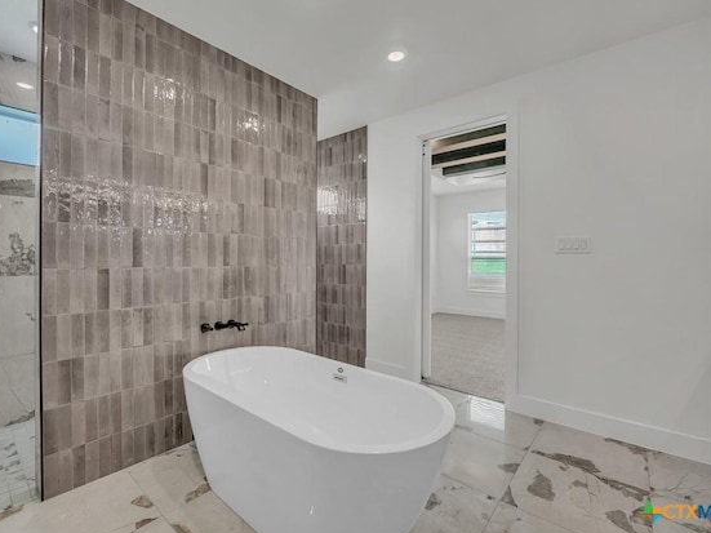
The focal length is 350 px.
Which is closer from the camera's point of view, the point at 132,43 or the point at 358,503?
the point at 358,503

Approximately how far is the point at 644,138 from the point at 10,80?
4177mm

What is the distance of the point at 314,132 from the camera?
10.0ft

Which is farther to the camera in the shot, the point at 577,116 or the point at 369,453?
the point at 577,116

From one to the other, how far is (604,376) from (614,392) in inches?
4.4

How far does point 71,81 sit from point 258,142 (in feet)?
3.75

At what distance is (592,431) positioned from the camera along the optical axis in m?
2.46

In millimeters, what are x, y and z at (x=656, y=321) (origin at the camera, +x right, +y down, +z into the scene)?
(1842, 340, 2274)

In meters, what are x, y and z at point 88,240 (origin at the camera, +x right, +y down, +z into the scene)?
(-1.39, -0.13, 1.75)

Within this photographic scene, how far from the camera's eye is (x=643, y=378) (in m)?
2.31

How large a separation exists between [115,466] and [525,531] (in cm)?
206

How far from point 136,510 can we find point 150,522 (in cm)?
13

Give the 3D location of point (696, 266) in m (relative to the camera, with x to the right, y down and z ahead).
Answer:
(1.98, 0.00, 2.17)

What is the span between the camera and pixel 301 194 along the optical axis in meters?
2.95

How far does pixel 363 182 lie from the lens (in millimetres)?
3686

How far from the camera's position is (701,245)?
215 cm

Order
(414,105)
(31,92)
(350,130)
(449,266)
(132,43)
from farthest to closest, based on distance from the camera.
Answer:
(449,266)
(350,130)
(414,105)
(31,92)
(132,43)

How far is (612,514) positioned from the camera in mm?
1675

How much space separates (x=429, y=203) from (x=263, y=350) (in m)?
2.08

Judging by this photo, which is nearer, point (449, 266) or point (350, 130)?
point (350, 130)

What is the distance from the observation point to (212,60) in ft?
7.52

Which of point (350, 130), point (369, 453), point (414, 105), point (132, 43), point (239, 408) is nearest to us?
point (369, 453)

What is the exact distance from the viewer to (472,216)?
7.27 metres
